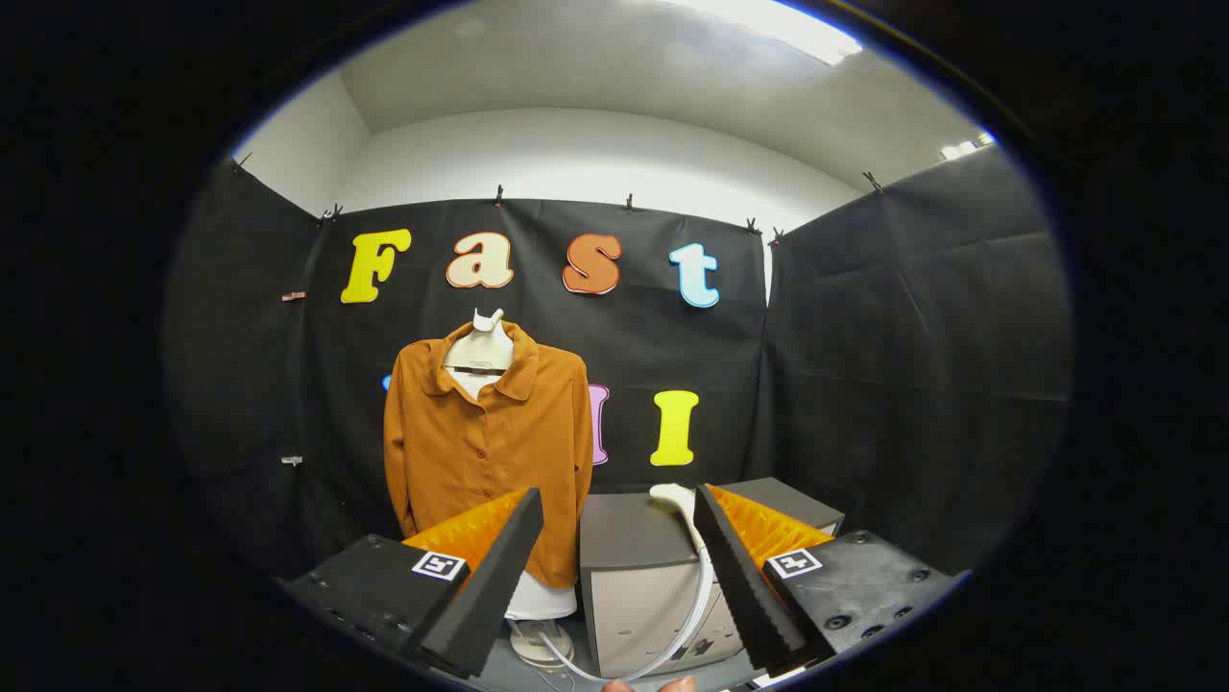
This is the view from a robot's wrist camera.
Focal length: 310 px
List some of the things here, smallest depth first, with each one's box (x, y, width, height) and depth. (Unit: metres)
- orange shirt: [384, 321, 208, 267]; 0.534 m
- white hose: [541, 485, 172, 198]; 0.596 m
- yellow letter: [341, 229, 70, 75]; 0.847 m
- yellow letter: [446, 233, 68, 55]; 0.967 m
- yellow letter: [650, 390, 49, 76]; 1.091 m

